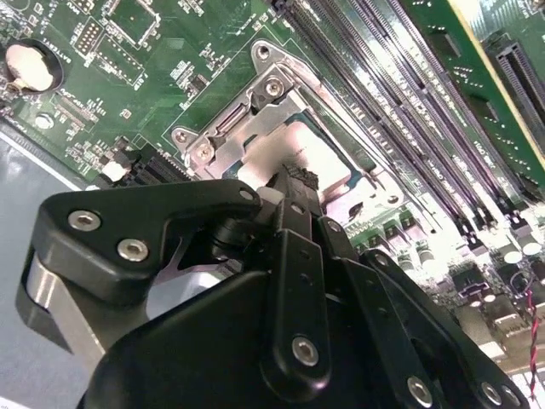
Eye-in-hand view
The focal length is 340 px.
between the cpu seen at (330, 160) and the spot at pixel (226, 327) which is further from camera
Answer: The cpu seen at (330, 160).
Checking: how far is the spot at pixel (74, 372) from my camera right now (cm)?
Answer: About 13.6 centimetres.
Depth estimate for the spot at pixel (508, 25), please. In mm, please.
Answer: About 123 millimetres.
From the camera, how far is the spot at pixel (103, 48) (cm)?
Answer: About 14.3 centimetres.
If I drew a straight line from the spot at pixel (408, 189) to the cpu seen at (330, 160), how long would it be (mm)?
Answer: About 44 millimetres.
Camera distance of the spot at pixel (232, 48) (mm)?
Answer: About 137 millimetres.
